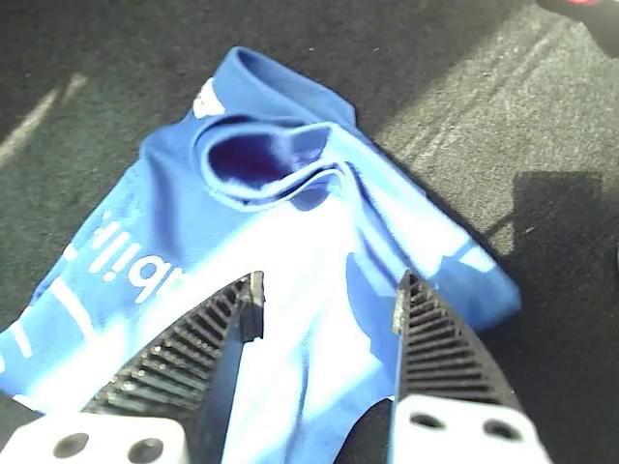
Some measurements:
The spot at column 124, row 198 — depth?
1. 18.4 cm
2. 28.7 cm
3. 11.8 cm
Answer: 1
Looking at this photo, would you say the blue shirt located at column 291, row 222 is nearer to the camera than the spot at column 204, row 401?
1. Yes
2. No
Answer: 2
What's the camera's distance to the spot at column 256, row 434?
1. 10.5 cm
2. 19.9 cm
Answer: 2
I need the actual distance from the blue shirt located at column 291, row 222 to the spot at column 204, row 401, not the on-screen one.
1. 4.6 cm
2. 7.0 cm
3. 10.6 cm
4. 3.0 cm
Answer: 3
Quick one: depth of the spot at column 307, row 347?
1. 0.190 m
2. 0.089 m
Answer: 1
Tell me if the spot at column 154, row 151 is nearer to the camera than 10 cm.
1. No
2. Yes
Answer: 1
